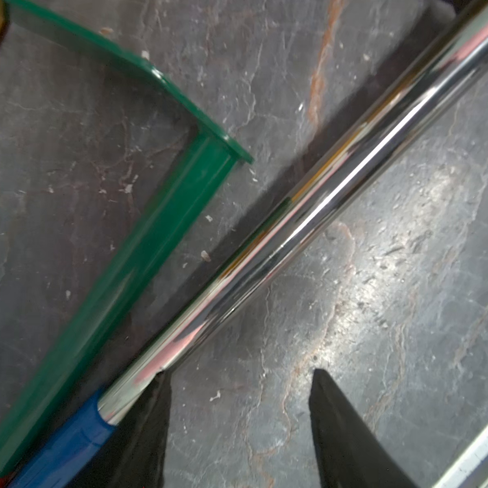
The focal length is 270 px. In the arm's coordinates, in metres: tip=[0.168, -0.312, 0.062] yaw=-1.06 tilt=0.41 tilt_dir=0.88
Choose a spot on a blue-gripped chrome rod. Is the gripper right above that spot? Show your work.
Blue-gripped chrome rod: pixel (331, 190)
Going straight down, the gripper lands at: (253, 329)
Error right in the picture: about 0.034 m
Error up in the picture: about 0.066 m
Picture right, in the arm's axes = (cos(yaw), sin(yaw)) = (cos(-1.06), sin(-1.06)) = (0.489, -0.872)
Picture up, in the arm's axes = (-sin(yaw), cos(yaw)) = (0.872, 0.489)
Move = error right * picture right + error up * picture up = 0.034 * (0.489, -0.872) + 0.066 * (0.872, 0.489) = (0.074, 0.003) m
Goal = tip + move = (0.168, -0.312) + (0.074, 0.003) = (0.242, -0.309) m
Length of the move = sqrt(0.074^2 + 0.003^2) = 0.074 m
Lined up (within 0.02 m)? 0.074 >= 0.02, so no
